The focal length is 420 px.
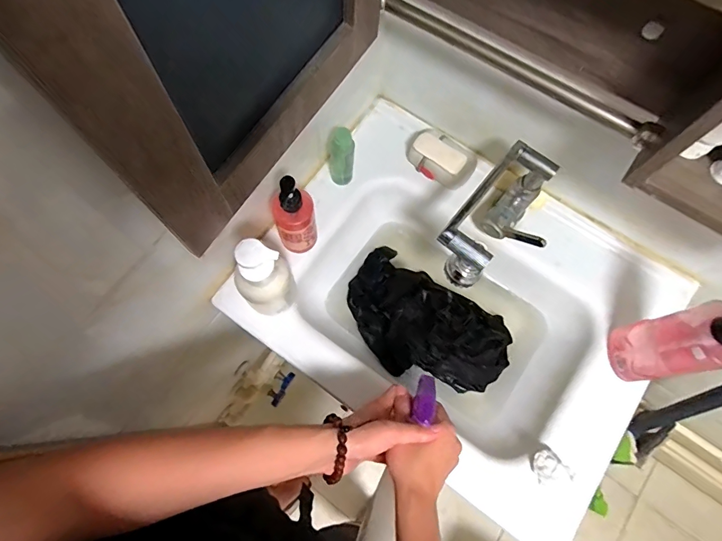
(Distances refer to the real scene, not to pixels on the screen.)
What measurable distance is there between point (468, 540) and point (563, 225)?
3.714ft

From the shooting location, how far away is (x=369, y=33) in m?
0.499

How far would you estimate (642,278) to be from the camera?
2.341 feet

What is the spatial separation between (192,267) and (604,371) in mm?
625

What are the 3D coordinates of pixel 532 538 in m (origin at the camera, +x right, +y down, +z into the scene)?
(0.228, 0.360, 0.585)

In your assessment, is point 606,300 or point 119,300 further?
point 606,300

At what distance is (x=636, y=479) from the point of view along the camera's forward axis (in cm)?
143.9

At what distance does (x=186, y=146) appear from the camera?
1.033 feet

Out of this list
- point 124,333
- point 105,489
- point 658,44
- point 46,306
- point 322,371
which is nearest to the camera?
point 105,489

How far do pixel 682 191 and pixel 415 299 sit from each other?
1.236 ft

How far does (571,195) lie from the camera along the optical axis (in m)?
0.719

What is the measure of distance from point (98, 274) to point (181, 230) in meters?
0.139

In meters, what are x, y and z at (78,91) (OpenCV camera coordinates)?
(-0.153, -0.097, 0.218)

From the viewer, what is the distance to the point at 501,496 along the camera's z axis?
61.6cm

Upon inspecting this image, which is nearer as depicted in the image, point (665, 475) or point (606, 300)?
point (606, 300)

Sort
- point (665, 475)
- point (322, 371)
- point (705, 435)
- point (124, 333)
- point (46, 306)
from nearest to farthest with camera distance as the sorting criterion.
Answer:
point (46, 306) → point (124, 333) → point (322, 371) → point (705, 435) → point (665, 475)

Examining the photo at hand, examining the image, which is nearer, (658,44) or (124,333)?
(658,44)

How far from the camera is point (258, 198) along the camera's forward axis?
2.084 ft

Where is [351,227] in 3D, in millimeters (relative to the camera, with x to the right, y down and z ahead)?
(-19, -78, 761)

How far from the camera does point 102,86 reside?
0.226m

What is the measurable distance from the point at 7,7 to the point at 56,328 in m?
0.351

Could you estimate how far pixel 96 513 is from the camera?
32.3 cm

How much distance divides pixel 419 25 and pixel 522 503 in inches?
26.50
